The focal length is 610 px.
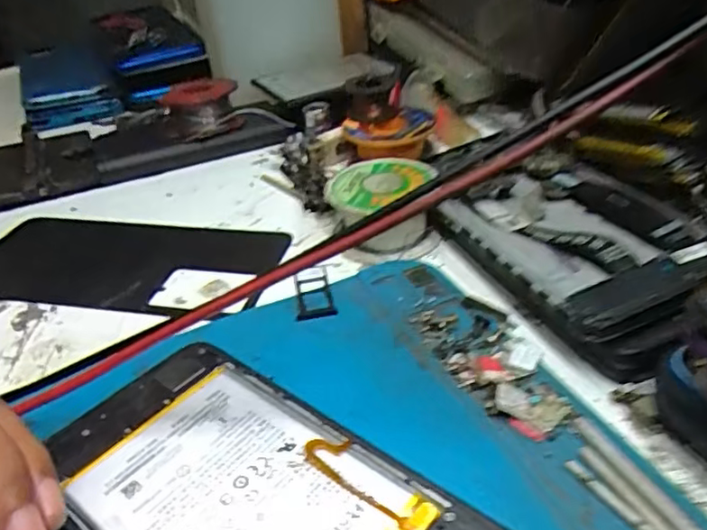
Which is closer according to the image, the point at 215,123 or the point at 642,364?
the point at 642,364

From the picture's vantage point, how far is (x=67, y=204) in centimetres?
36.6

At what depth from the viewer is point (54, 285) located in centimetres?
28.7

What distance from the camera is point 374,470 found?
178 millimetres

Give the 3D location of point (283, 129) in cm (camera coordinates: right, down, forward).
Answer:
(-4.6, -8.9, 40.0)

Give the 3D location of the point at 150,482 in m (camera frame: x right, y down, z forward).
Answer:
(-0.060, 0.064, 0.182)

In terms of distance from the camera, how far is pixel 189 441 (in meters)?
0.194

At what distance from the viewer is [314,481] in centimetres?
17.7

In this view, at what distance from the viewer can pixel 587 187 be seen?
0.267m

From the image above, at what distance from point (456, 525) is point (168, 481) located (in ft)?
0.278

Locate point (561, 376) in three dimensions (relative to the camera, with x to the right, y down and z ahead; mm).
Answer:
(72, 39, 214)

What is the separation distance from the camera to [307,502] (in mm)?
173

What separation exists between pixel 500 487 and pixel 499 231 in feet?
0.385

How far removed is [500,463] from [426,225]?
129 millimetres

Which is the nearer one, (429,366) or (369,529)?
(369,529)

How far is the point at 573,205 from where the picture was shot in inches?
10.52

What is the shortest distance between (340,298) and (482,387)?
0.078 m

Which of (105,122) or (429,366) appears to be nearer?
(429,366)

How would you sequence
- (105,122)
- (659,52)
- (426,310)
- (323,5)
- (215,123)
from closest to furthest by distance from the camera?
(659,52) → (426,310) → (215,123) → (105,122) → (323,5)

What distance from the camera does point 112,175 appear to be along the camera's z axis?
38.3 cm

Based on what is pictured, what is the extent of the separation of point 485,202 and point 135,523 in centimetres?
19.2

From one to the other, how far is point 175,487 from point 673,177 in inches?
9.46

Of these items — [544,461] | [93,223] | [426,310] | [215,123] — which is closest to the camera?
[544,461]
